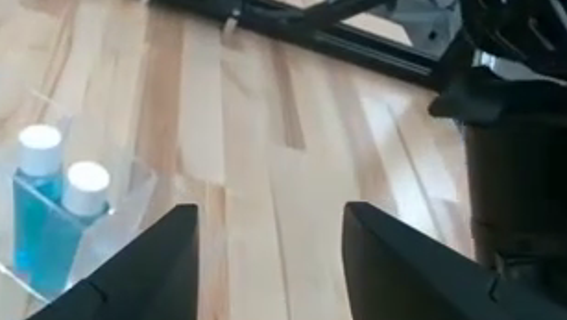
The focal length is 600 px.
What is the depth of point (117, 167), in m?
0.476
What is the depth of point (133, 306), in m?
0.066
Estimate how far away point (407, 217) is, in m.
0.565
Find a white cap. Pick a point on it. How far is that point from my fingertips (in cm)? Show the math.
Where the fingertips would meet: at (279, 228), depth ≈ 11.0 cm
White cap: at (85, 182), depth ≈ 31.7 cm
Ahead = object depth - fingertip depth = 31.7 - 11.0 = 20.7 cm
Right of the fingertips ≈ -8.3 cm
Down from the fingertips ≈ 1.2 cm
Total distance = √(ahead² + right² + down²) = √(20.7² + (-8.3)² + 1.2²) = 22.3 cm
